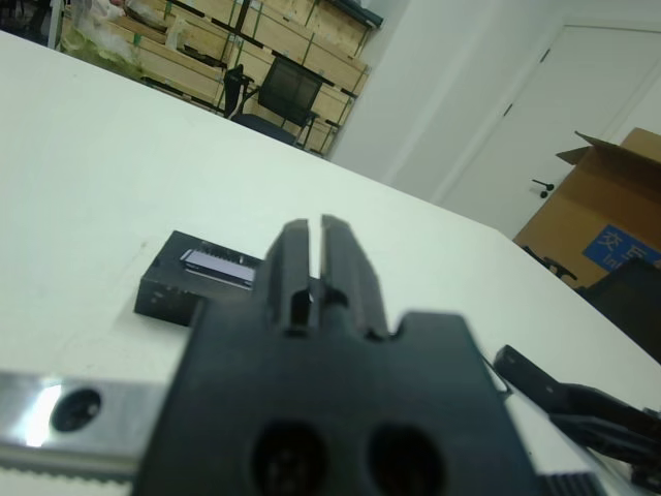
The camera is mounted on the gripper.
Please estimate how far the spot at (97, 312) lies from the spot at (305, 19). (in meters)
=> 2.909 meters
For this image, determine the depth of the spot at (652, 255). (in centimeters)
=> 141.8 centimeters or so.
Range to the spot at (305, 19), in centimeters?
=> Approximately 239.9 centimeters.
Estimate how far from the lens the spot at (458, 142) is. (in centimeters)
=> The camera is 282.1 centimeters from the spot at (458, 142).
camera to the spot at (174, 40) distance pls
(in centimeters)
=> The spot at (174, 40) sits about 225.9 centimeters away.
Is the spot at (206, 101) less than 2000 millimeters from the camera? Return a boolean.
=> False
